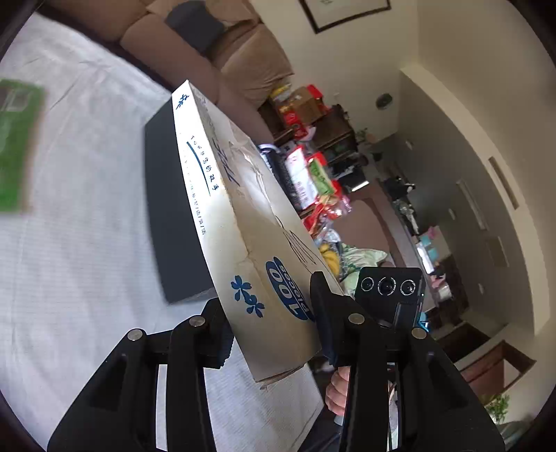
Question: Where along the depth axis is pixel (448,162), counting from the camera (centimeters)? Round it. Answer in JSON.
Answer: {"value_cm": 230}

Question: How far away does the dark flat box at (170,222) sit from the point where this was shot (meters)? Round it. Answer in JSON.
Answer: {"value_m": 0.24}

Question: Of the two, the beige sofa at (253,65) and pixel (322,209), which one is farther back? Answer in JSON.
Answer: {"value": "beige sofa at (253,65)"}

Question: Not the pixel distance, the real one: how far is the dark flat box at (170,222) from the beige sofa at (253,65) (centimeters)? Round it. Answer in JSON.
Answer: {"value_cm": 153}

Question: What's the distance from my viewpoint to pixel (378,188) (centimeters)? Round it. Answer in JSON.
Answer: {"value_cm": 201}

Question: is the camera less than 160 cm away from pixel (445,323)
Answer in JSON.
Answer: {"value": false}

